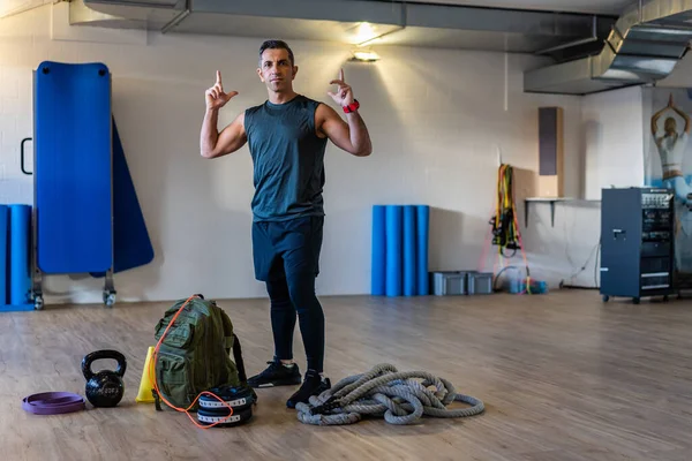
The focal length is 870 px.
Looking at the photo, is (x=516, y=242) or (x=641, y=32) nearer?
(x=641, y=32)

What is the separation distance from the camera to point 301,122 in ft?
12.8

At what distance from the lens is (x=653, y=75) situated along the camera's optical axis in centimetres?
870

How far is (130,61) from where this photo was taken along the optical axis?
27.0 feet

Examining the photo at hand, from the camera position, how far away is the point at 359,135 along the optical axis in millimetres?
3783

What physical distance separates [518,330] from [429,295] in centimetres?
259

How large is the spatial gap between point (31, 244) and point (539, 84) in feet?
18.1

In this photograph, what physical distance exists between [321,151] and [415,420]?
50.0 inches

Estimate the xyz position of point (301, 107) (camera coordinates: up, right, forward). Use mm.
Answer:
(552, -200, 3932)

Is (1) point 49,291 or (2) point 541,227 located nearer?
(1) point 49,291

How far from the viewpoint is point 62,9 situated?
800 centimetres

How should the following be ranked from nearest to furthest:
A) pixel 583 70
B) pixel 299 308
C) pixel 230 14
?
pixel 299 308 < pixel 230 14 < pixel 583 70

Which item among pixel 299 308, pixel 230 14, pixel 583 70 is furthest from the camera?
pixel 583 70

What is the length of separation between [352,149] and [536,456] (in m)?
1.52

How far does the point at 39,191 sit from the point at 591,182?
595cm

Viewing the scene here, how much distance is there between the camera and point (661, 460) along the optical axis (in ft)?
10.2

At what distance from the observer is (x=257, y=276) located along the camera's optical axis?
162 inches

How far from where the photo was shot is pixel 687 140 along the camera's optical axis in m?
9.09

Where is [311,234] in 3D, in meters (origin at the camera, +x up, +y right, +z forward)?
(-0.02, -0.15, 3.90)

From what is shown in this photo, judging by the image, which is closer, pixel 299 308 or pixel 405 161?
pixel 299 308

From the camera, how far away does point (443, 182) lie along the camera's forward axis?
9547mm

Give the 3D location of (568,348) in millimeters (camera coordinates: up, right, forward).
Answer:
(-761, 1430, 5629)

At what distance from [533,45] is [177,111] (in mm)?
3869
